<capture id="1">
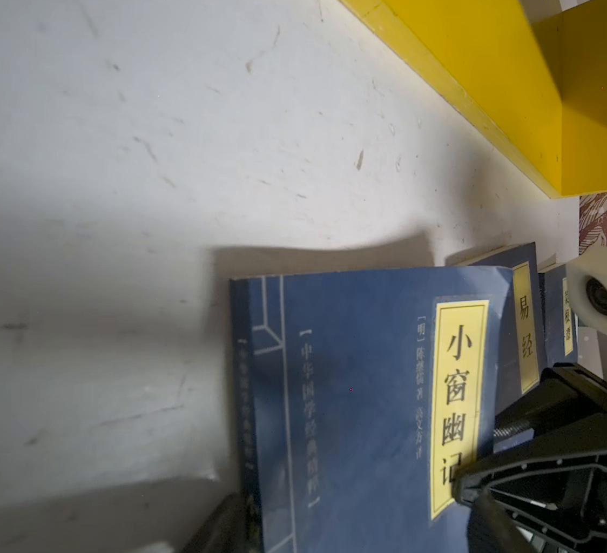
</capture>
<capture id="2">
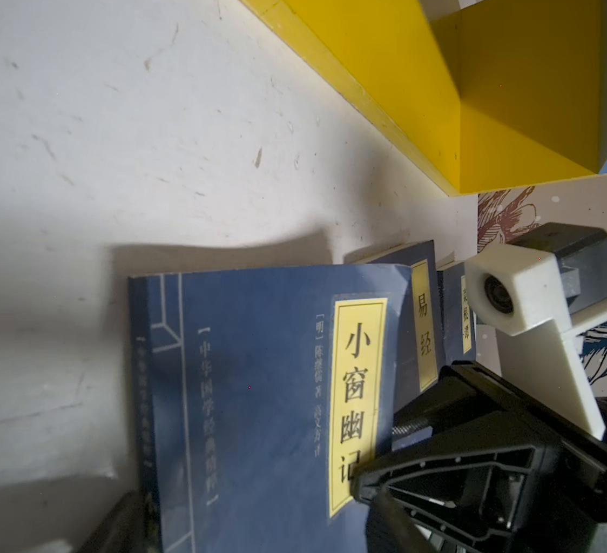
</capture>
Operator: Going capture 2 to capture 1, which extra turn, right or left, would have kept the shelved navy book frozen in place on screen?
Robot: Right.
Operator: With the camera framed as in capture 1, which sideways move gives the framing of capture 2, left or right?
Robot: Right.
